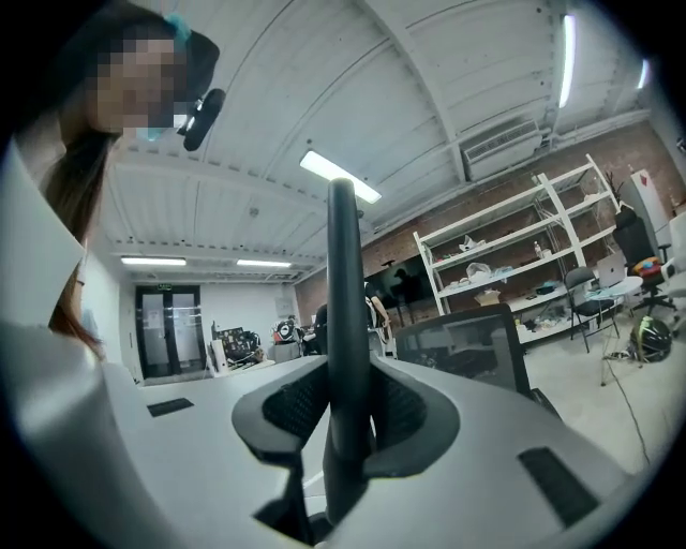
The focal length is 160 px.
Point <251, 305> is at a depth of 459.0 cm.
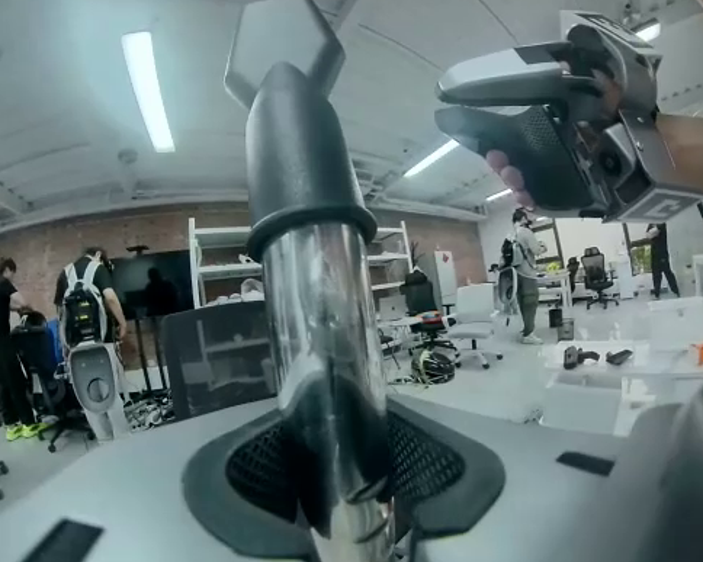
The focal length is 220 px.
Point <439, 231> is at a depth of 530.3 cm.
